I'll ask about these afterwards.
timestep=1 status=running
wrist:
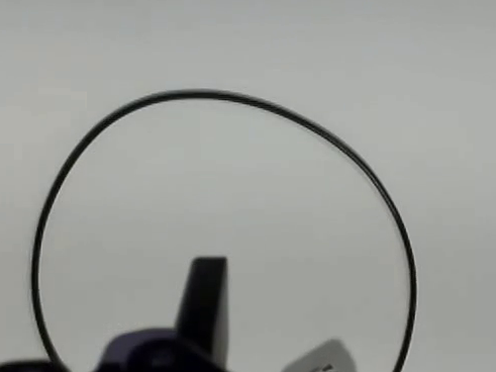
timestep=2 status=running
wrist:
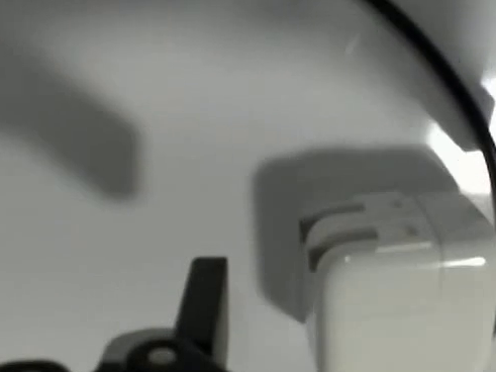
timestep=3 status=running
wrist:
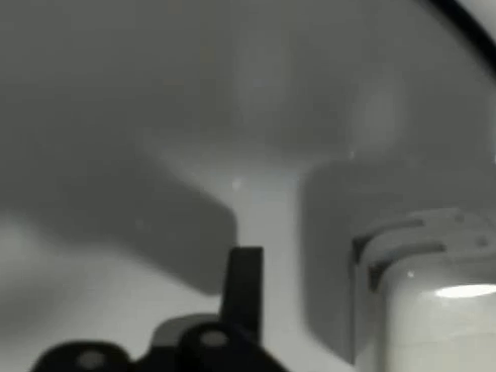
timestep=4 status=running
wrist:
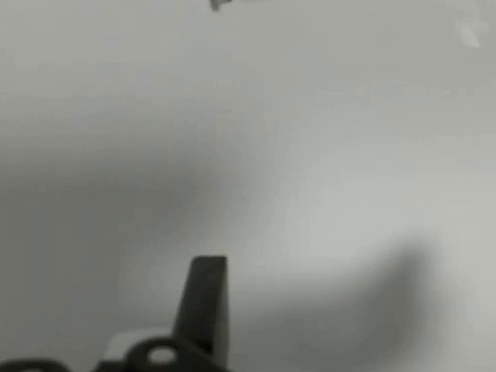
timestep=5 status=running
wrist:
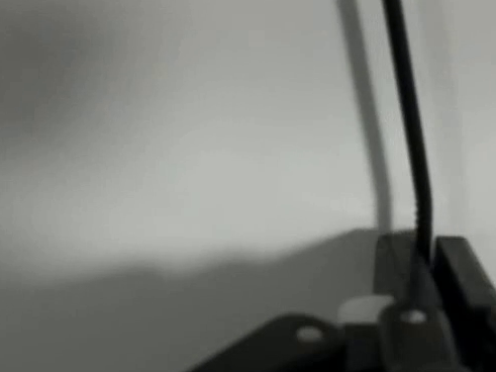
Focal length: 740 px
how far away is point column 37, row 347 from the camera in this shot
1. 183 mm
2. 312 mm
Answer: 1.
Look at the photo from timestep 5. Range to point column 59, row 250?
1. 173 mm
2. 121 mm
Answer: 1.
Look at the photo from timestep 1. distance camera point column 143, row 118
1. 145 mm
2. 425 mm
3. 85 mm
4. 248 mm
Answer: 2.
